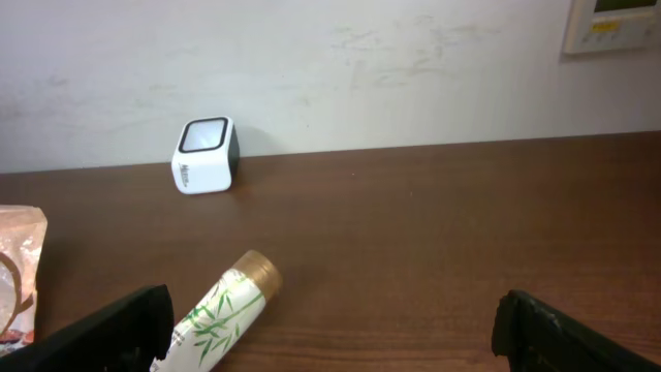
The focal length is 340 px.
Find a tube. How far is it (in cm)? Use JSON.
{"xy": [219, 319], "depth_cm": 26.7}
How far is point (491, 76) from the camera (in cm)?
55.7
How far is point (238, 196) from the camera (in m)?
0.521
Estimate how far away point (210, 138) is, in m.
0.544
